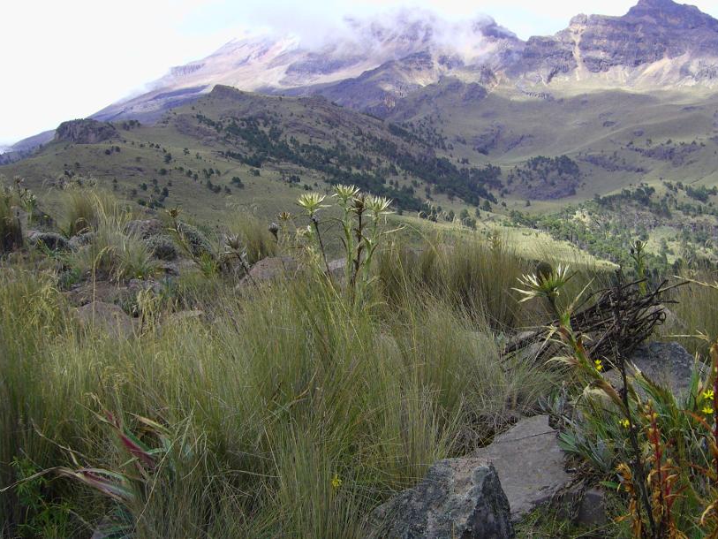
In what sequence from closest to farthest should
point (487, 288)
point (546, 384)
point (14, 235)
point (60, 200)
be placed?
point (546, 384)
point (487, 288)
point (14, 235)
point (60, 200)

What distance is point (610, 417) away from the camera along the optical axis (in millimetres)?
2276

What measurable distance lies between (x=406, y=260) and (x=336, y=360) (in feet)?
9.60

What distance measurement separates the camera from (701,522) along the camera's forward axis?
3.57ft

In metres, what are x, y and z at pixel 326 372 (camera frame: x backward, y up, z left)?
(-2.45, -0.47, 0.14)

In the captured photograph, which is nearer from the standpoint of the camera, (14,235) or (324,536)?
(324,536)

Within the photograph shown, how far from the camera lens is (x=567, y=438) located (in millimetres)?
2238

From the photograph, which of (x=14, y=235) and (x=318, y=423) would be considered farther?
(x=14, y=235)

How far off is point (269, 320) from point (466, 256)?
2.81m

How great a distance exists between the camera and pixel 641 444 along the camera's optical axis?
6.56 ft

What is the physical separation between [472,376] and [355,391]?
85 centimetres

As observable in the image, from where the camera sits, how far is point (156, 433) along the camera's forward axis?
85.2 inches

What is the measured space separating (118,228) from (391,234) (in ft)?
11.7

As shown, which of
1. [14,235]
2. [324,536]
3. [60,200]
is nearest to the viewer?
[324,536]

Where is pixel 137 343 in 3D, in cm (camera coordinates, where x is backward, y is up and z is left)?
(-268, -36, 106)

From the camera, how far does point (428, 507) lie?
1718 millimetres

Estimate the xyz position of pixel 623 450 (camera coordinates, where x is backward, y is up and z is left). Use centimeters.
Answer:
(-209, -74, -108)

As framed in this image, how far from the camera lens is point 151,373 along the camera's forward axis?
2465mm

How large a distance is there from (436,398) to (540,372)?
0.79m

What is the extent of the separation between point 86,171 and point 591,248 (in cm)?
6684

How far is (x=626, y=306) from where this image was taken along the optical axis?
114 inches

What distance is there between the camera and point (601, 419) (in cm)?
222

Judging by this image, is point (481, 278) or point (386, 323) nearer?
point (386, 323)
